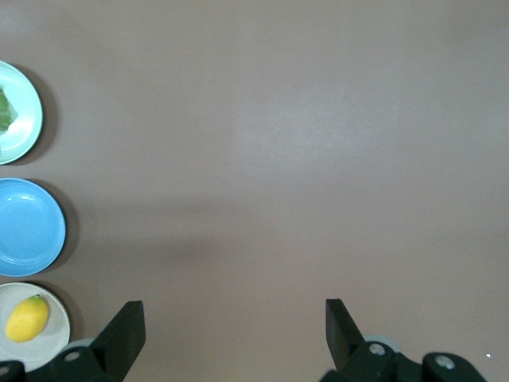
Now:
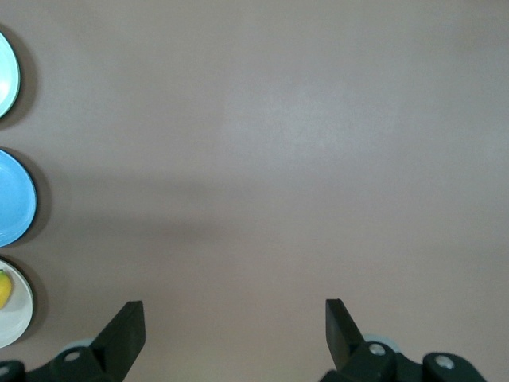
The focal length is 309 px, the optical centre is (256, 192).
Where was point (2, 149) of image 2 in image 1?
[31, 180]
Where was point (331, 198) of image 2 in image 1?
[344, 195]
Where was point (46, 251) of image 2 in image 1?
[77, 274]
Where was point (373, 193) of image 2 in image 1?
[385, 186]
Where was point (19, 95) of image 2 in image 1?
[43, 128]
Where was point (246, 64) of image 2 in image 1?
[249, 76]
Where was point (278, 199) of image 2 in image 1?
[294, 201]
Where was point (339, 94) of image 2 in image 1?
[341, 95]
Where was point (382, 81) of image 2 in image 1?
[381, 78]
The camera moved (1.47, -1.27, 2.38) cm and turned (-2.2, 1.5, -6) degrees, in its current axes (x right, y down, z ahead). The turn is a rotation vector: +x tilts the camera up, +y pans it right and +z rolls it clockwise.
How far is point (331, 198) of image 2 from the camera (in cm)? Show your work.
In image 1: (344, 195)
Lens distortion: small
Without the rotation = (344, 195) rotated by (2.2, -1.5, 6) degrees = (335, 192)
Shift in y = 192 - 198 = -6 px, too small to triangulate
Depth: about 61.3 cm
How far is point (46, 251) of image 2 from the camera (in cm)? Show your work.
In image 1: (77, 274)
Lens distortion: small
Without the rotation = (77, 274) rotated by (2.2, -1.5, 6) degrees = (61, 243)
Shift in x = 61 - 46 = 15 px
Pixels from centre = 61 - 256 = -195 px
Depth = (focal length * move right - pixels from centre * move ahead) / shift = (309 * 1.47 - (-195) * 2.38) / 15 = (454.23 - (-464.1)) / 15 = 918.33 / 15 = 61.2 cm
